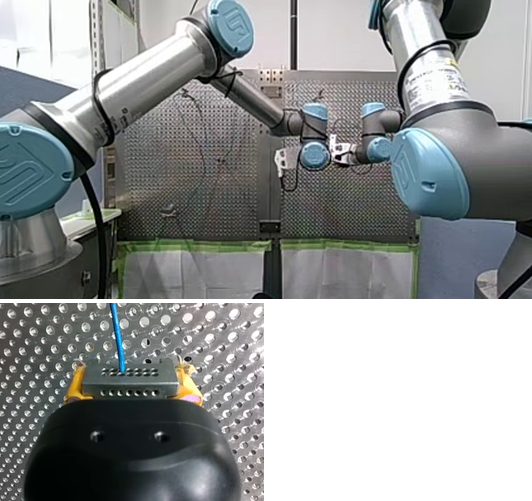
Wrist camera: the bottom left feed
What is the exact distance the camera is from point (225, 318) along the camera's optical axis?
0.749ft

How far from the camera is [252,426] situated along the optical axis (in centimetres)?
27.1

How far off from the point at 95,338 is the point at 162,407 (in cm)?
18.8

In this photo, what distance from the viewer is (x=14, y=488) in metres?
0.39

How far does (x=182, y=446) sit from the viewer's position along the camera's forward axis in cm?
7.5

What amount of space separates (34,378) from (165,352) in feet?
0.51

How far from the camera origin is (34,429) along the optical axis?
327 mm

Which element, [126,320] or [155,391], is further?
[126,320]

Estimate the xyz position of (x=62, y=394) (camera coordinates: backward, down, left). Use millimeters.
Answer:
(-294, -9, 84)

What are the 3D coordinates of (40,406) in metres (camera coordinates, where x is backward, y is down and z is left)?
(-0.309, 0.006, 0.117)

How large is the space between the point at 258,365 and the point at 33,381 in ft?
0.81

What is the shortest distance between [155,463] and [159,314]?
7.66 inches

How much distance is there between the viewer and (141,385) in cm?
12.0

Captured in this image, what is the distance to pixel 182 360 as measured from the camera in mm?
252

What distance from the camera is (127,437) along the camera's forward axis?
77mm

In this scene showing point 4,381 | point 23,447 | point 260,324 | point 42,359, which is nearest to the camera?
point 260,324

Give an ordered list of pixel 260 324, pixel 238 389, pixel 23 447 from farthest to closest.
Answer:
1. pixel 23 447
2. pixel 238 389
3. pixel 260 324

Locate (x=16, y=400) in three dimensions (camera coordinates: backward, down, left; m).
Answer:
(-0.310, -0.002, 0.147)

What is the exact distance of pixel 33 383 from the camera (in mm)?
298

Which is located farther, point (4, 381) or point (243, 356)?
point (4, 381)

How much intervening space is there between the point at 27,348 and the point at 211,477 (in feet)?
0.85

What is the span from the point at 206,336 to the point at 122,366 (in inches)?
5.47

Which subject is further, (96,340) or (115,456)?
(96,340)
